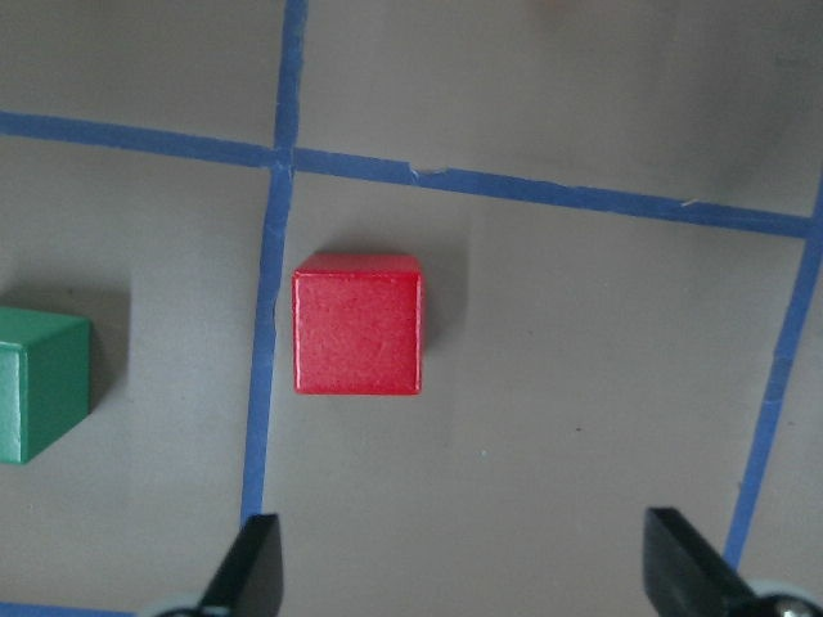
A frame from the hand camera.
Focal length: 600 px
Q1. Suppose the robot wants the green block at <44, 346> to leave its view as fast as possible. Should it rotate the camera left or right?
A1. right

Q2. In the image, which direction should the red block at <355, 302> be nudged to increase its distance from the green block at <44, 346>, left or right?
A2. right

